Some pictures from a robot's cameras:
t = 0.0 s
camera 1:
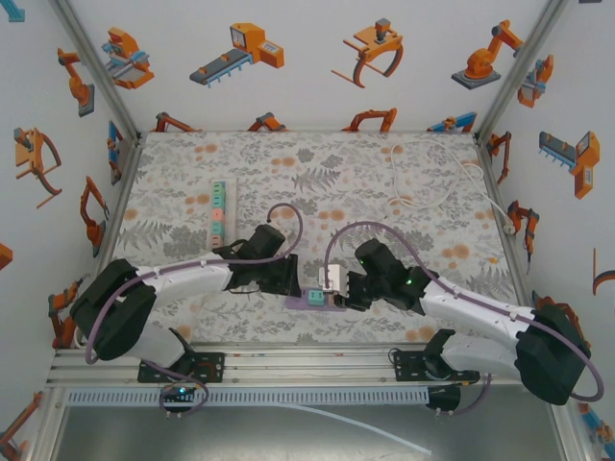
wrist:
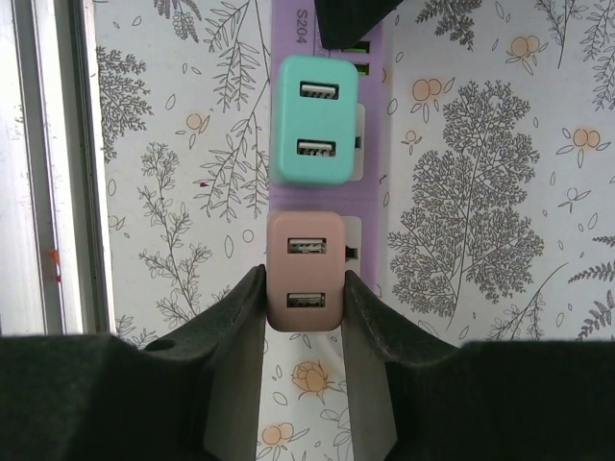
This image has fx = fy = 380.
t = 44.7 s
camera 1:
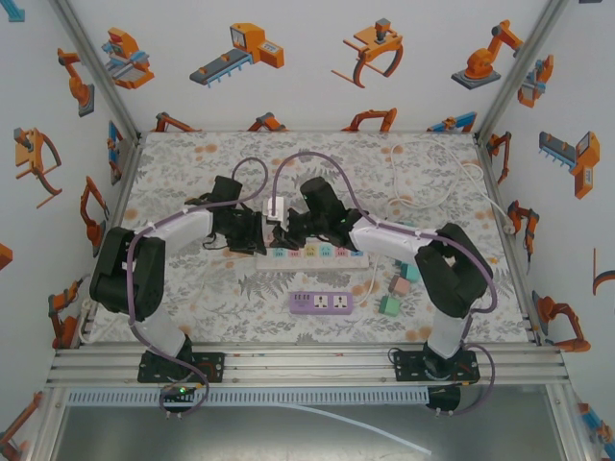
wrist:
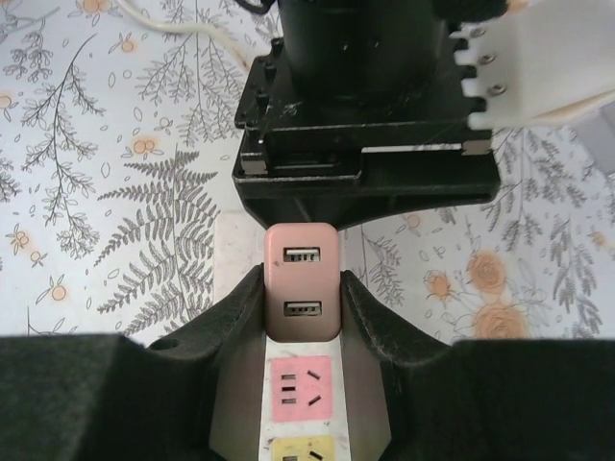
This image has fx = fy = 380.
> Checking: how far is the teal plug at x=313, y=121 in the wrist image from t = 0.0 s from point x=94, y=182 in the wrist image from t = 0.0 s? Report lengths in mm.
Approximately 126 mm.
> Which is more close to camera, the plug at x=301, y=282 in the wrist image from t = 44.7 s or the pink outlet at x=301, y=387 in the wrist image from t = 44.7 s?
The plug is closer to the camera.
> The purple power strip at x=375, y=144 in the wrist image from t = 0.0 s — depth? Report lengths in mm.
Roughly 167 mm from the viewpoint.
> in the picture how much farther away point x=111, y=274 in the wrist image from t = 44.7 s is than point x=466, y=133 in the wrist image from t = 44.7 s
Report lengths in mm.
The gap is 111 mm.
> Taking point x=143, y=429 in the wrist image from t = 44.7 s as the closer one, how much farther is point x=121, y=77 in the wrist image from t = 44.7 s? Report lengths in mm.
Point x=121, y=77 in the wrist image from t = 44.7 s is farther by 232 mm.
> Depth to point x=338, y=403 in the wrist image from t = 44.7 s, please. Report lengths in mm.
Approximately 87 mm.
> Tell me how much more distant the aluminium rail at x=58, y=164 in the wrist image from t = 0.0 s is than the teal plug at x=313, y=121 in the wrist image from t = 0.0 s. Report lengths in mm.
I'd say 64 mm.
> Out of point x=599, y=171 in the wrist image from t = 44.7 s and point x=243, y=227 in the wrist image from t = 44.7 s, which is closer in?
Point x=243, y=227 in the wrist image from t = 44.7 s, by the look of it.
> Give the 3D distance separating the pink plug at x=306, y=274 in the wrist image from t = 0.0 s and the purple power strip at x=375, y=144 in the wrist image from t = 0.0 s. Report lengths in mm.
Around 73 mm.
